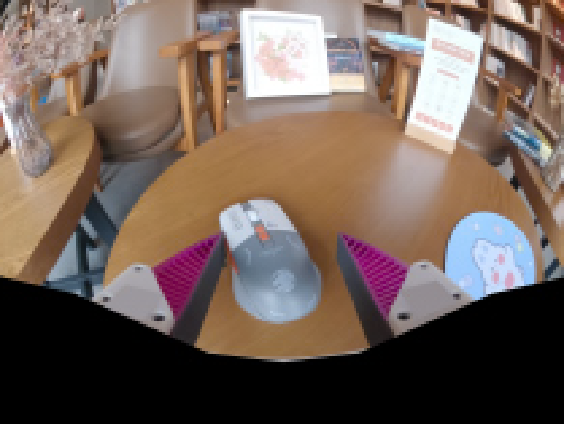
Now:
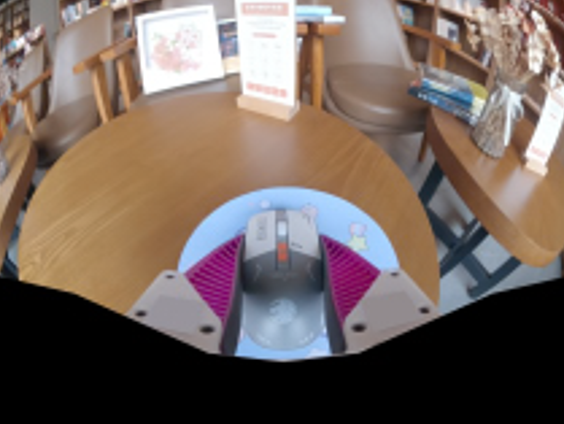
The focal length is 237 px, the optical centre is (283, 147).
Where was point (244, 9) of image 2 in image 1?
[434, 44]
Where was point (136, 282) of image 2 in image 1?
hidden
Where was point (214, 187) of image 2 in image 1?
[435, 213]
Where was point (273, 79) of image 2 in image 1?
[445, 114]
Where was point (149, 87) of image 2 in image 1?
[252, 91]
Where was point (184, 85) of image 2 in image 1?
[290, 95]
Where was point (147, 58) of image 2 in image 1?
[251, 58]
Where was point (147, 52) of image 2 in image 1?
[252, 52]
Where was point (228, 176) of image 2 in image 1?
[439, 202]
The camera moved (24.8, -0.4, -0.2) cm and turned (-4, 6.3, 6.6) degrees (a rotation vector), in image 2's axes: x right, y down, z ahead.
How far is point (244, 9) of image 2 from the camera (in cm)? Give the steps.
In image 1: (434, 44)
Lens distortion: too large to triangulate
Depth ≈ 31.3 cm
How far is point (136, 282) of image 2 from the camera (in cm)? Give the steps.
In image 1: hidden, so can't triangulate
Depth ≈ 16.3 cm
